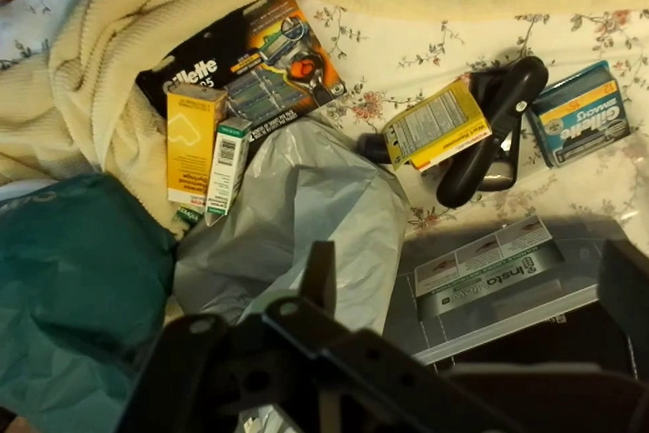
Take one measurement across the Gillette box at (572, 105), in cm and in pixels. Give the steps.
True span ≈ 9.0 cm
Opposite edges: (561, 80), (593, 150)
Apparent span = √((593 - 561)² + (150 - 80)²) = 77 px
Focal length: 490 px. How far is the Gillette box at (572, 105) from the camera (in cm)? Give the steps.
Depth = focal length · true span / apparent span = 490 · 9.0 / 77 = 57.3 cm
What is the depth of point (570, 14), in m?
0.523
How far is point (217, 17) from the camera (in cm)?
49.8
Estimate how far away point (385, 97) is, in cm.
57.8
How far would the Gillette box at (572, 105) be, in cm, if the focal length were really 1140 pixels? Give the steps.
Depth = focal length · true span / apparent span = 1140 · 9.0 / 77 = 133.2 cm
